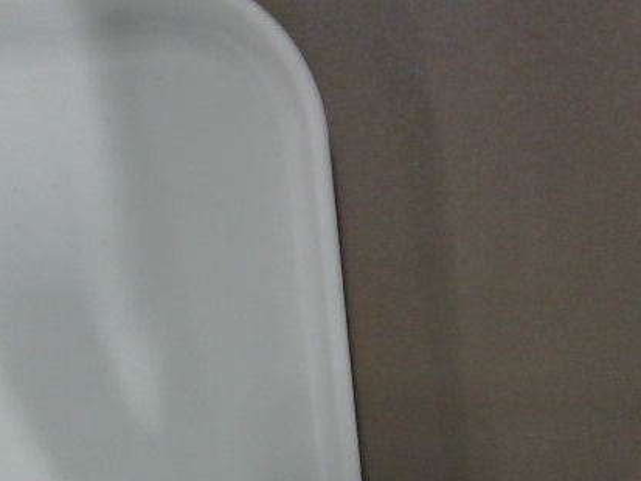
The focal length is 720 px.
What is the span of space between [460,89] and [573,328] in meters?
0.052

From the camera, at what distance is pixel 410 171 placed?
0.464 ft

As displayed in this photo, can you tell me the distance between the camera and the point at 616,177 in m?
0.139

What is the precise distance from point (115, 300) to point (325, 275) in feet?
0.146

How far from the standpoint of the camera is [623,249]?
14.1 cm

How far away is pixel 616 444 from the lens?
147 mm

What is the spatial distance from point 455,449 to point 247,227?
6.2 cm

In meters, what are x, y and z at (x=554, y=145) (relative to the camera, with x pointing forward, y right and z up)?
(0.139, 0.045, 0.018)

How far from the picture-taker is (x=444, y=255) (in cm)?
14.3

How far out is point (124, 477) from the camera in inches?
6.10

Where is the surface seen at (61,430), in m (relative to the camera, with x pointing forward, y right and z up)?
(0.154, -0.056, -0.041)

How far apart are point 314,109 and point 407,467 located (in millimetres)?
76

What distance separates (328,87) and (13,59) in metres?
0.064

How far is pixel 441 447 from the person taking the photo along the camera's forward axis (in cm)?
15.0

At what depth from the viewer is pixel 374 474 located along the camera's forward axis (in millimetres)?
151

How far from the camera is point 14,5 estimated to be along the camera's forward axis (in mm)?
140

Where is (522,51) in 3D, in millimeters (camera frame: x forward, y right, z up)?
(136, 38, 36)

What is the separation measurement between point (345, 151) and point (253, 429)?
0.200 feet
